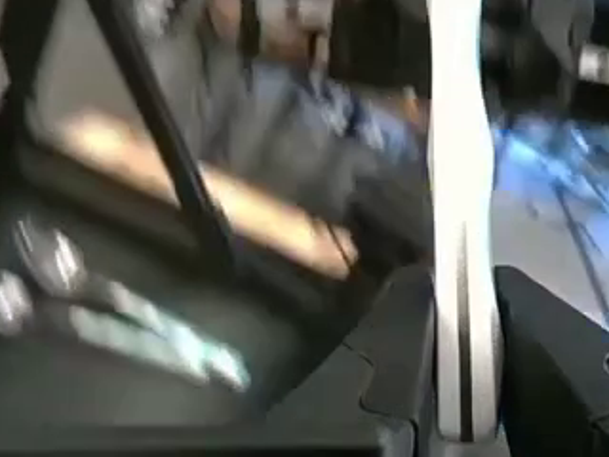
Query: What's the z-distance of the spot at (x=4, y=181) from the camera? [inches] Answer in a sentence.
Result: The camera is 24.1 inches from the spot at (x=4, y=181).
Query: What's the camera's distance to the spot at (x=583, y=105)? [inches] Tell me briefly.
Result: Around 10.7 inches.
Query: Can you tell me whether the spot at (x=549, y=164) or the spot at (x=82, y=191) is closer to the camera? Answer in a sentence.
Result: The spot at (x=82, y=191) is nearer the lens.
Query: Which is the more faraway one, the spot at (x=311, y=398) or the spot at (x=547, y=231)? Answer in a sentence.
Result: The spot at (x=547, y=231) is more distant.
